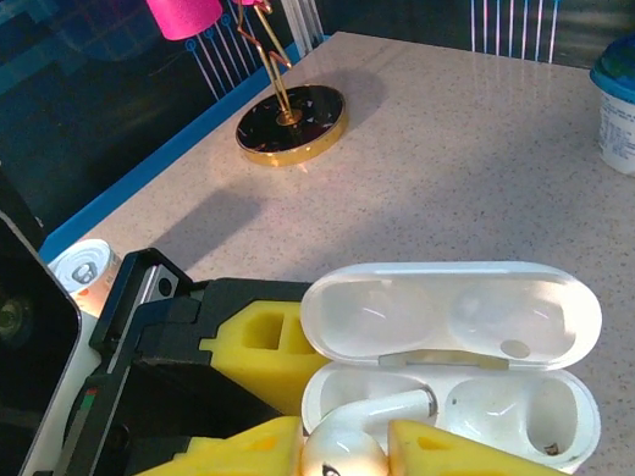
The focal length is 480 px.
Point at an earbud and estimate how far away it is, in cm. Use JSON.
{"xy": [344, 463], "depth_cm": 8.3}
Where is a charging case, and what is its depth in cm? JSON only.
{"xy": [486, 335], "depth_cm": 10.2}
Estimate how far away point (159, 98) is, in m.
0.713
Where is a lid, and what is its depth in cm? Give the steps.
Position in the image: (526, 315)
Edge pixels: (302, 309), (601, 317)
Size in pixels = sqrt((601 - 302)^2 + (317 - 309)^2) = 299 px
Real size: about 6.1 cm
Depth = focal length * real size / size in pixels = 480 * 6.1 / 299 = 9.8 cm
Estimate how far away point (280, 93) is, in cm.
63.2
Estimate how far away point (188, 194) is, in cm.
62.7
